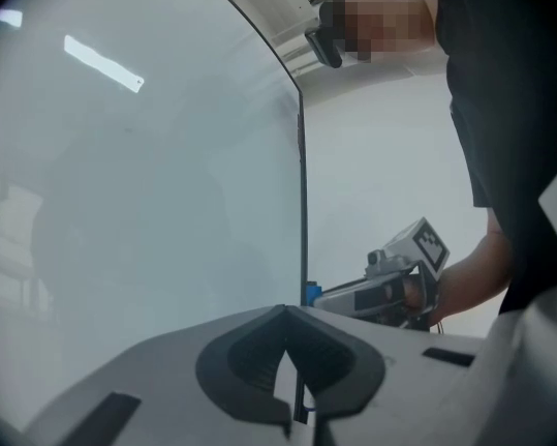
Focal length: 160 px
the spot at (228, 93) depth estimate ... 178 millimeters
true distance the spot at (291, 300) to the board seen at (141, 203) ... 225 millimeters
line length the spot at (280, 170) to the spot at (235, 146) ... 100 millimeters
farther from camera (the spot at (280, 170) vs the spot at (347, 322)) ... the spot at (280, 170)
